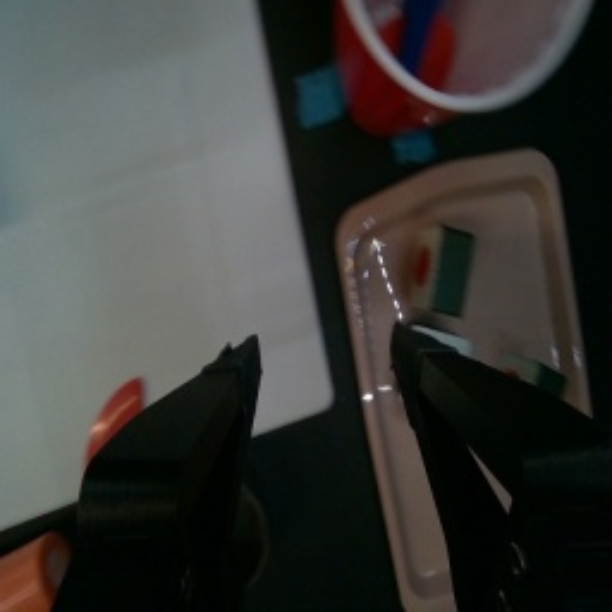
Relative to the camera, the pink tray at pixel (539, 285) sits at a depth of 250 mm.
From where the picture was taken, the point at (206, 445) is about 87 mm away.
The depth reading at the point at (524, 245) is 248 mm.
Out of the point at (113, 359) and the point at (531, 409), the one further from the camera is the point at (113, 359).
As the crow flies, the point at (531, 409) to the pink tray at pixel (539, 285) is 201 mm.
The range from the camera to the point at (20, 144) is 222 mm.
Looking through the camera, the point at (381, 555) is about 252 mm away.
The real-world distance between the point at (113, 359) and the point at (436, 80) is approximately 227 mm.
